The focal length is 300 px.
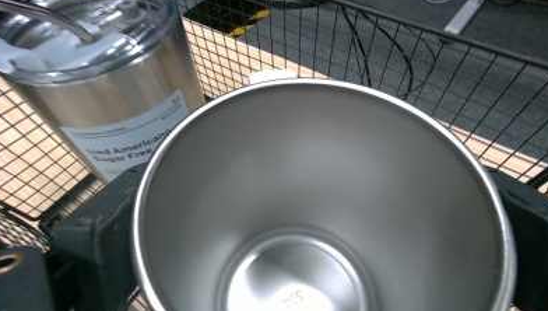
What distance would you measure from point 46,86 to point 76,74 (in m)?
0.014

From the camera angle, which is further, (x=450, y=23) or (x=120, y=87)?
(x=450, y=23)

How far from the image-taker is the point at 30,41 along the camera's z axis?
5.37 inches

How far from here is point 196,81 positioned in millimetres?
180

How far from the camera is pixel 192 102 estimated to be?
0.177 metres

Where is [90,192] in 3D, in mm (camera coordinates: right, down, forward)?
(-176, 36, 295)

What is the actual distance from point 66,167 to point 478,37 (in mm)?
1629

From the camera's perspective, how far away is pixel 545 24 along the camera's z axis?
1.362 metres

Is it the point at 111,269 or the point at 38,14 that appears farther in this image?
the point at 38,14

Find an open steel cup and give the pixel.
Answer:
[320,209]

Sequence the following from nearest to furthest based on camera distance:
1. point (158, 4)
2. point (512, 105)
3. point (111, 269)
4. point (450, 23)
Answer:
point (111, 269)
point (158, 4)
point (512, 105)
point (450, 23)

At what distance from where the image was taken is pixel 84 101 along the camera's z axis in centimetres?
13.7

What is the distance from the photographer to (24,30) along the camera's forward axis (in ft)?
0.456

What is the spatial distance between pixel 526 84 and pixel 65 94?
5.028 ft

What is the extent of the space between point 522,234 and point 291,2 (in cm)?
167.3

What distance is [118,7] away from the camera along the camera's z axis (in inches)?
5.98

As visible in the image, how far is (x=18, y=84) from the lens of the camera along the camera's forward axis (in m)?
0.133

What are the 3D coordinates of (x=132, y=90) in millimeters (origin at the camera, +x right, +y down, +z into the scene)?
(-66, -30, 142)
